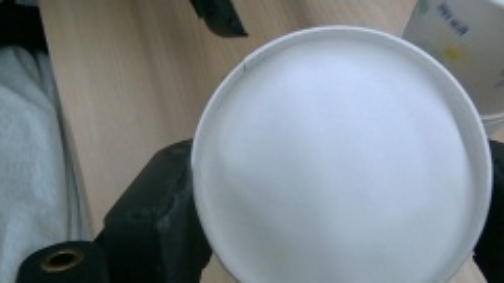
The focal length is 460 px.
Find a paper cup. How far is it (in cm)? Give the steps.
Position in the image: (341, 162)
Endpoints: (194, 175), (490, 175)
Size in pixels = 490 - 194 = 296 px
Physical size ≈ 5.3 cm
Depth = focal length × physical size / size in pixels = 460 × 5.3 / 296 = 8.2 cm
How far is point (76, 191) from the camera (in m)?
0.344
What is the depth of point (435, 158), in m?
0.083
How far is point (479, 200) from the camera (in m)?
0.080
